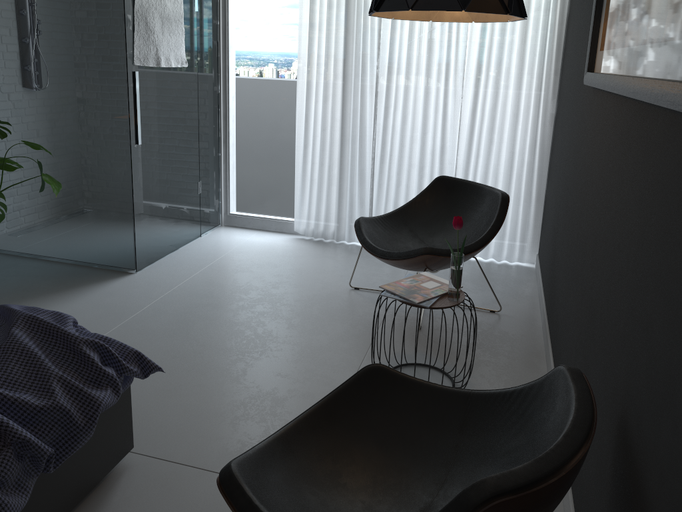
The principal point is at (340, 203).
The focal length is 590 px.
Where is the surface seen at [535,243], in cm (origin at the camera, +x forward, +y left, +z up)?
(418, -138, -28)

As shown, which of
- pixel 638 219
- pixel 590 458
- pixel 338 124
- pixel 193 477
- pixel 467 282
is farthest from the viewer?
pixel 338 124

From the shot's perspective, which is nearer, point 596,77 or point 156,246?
point 596,77

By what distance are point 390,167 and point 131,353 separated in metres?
2.80

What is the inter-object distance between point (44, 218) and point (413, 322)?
251 cm

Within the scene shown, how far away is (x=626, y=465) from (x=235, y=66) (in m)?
4.02

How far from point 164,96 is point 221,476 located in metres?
3.00

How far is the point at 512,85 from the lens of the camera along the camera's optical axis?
4.03m

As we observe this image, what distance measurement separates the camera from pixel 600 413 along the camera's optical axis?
157 cm

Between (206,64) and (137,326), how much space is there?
214 cm

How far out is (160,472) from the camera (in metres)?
2.02

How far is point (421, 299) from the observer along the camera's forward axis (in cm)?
242

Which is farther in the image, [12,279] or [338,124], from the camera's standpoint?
[338,124]

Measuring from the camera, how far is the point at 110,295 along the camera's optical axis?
3.44 meters

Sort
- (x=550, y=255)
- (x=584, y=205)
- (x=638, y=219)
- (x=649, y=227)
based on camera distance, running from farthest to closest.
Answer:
(x=550, y=255) → (x=584, y=205) → (x=638, y=219) → (x=649, y=227)

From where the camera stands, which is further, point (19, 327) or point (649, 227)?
point (19, 327)

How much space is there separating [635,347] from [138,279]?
10.1 feet

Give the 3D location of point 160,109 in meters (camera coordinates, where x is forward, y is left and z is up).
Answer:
(3.86, 1.19, 0.62)

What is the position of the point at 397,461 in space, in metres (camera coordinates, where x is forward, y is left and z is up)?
(1.67, -0.16, -0.73)

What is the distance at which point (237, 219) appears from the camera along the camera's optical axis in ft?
16.0

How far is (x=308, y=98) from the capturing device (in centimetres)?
436

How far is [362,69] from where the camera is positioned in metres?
4.20

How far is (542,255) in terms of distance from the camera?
12.6ft
